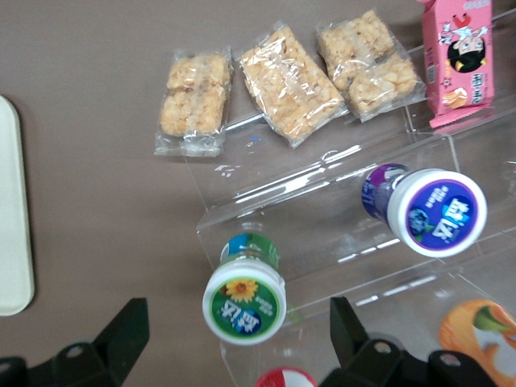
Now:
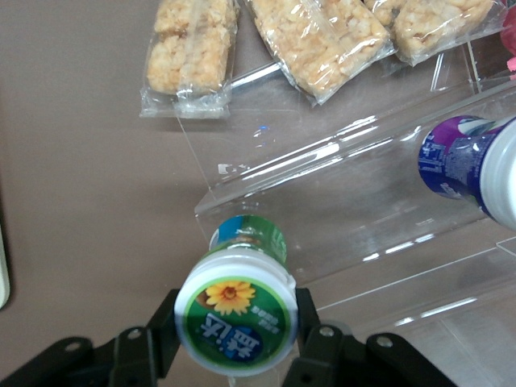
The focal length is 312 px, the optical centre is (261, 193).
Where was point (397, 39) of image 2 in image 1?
[351, 101]
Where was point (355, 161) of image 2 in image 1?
[323, 190]
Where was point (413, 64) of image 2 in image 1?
[361, 121]
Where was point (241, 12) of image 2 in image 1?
[234, 72]
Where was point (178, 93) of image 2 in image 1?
[185, 137]
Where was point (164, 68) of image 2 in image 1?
[174, 117]
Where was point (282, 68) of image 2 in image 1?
[265, 118]
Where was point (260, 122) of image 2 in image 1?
[248, 157]
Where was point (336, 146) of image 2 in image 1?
[307, 179]
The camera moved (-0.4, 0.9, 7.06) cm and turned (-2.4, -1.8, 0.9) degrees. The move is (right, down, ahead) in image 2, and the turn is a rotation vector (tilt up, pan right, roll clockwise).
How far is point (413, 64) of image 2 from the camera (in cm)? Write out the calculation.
In image 1: (361, 121)
Lens distortion: small
With the camera's turn undone = (361, 121) rotated by (2.4, 1.8, -0.9) degrees = (372, 105)
Parallax in x = 372 - 413 = -41 px
Pixels from centre = 372 - 261 = 111 px
Depth = (focal length · move right - pixels from centre · move ahead) / parallax = (312 · (-0.4) - 111 · 7.06) / (-41) = (-124.8 - 783.66) / (-41) = -908.46 / (-41) = 22.2 cm
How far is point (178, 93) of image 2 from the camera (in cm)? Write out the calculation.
In image 1: (185, 137)
Lens distortion: small
With the camera's turn undone = (185, 137) rotated by (2.4, 1.8, -0.9) degrees = (194, 125)
Parallax in y = 125 - 93 = 32 px
Pixels from centre = 125 - 193 = -68 px
Depth = (focal length · move down - pixels from centre · move ahead) / parallax = (312 · 0.9 - (-68) · 7.06) / 32 = (280.8 - (-480.08)) / 32 = 760.88 / 32 = 23.8 cm
